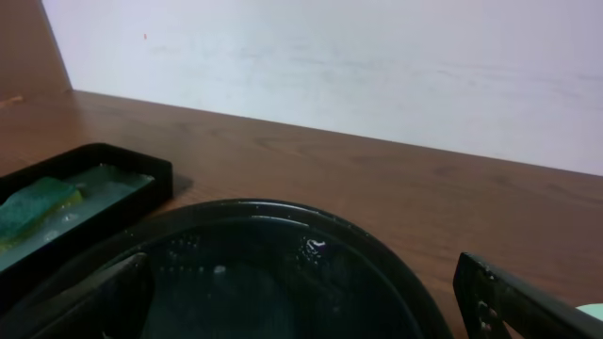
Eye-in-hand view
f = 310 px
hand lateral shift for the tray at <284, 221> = 19 millimetres left.
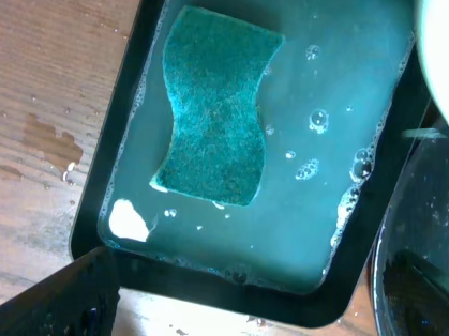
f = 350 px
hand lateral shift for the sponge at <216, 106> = 21 millimetres left.
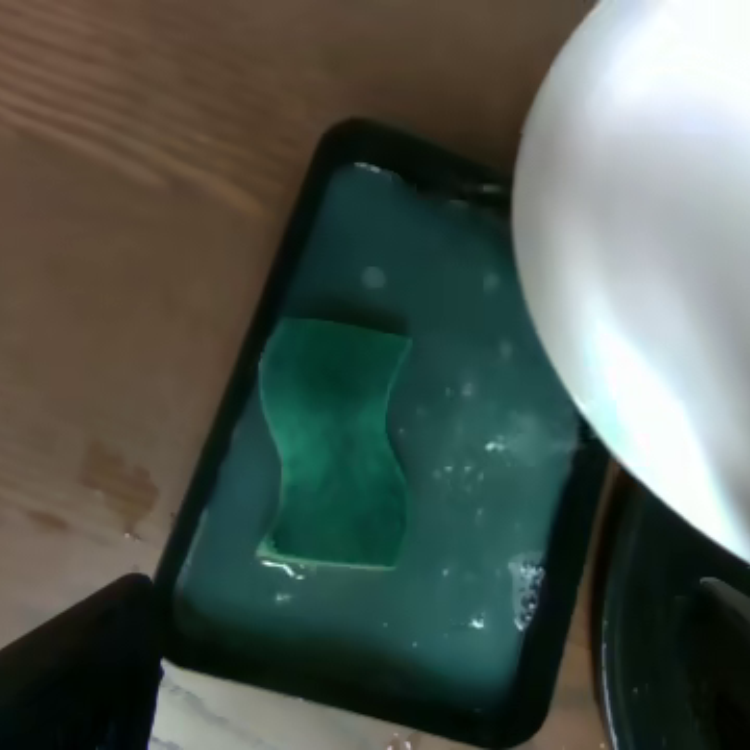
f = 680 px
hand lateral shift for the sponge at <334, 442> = 41 millimetres left.
